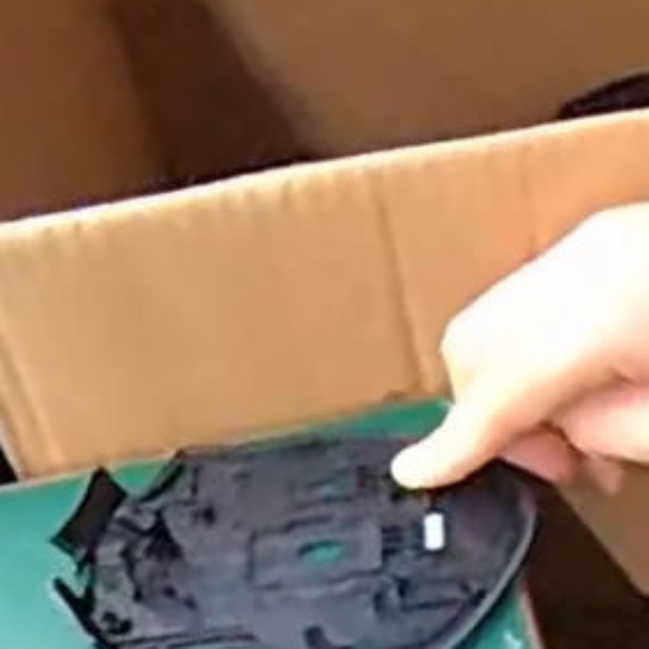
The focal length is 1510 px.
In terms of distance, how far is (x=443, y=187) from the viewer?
385 mm

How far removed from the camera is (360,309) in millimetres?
409

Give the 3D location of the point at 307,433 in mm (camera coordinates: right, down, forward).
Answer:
(-4, 30, 412)

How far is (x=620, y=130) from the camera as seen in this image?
0.376m

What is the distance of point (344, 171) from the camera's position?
15.15 inches

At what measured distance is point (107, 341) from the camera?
411 millimetres

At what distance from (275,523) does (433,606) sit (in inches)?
2.00

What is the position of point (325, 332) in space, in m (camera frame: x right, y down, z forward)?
(0.001, 0.002, 0.415)

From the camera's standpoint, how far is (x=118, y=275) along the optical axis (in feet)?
1.304

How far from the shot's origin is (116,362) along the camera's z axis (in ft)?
1.367

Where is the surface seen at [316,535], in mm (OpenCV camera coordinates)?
(-2, 54, 390)

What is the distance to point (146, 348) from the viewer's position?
16.32 inches

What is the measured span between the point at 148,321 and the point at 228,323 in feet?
0.069

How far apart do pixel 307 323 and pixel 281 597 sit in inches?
2.99

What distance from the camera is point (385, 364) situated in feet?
1.385
